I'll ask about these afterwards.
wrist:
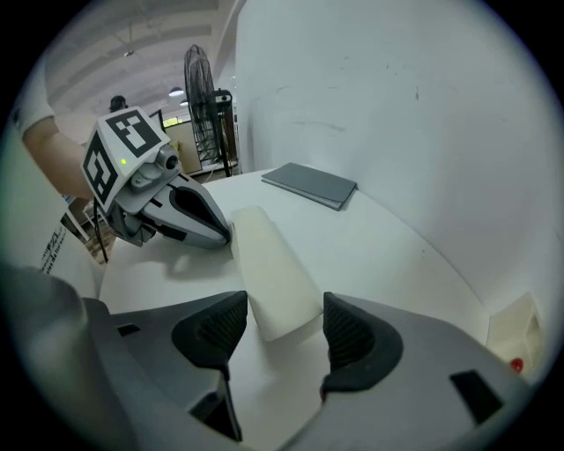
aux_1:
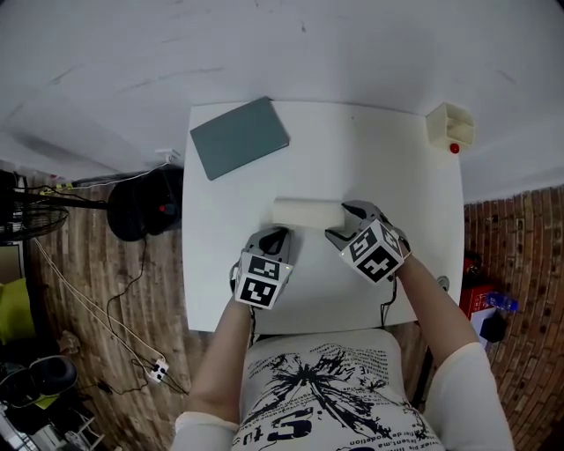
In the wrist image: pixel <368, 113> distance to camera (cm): 22.7
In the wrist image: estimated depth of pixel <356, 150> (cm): 29.9
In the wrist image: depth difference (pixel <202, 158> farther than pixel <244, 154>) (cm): 92.1
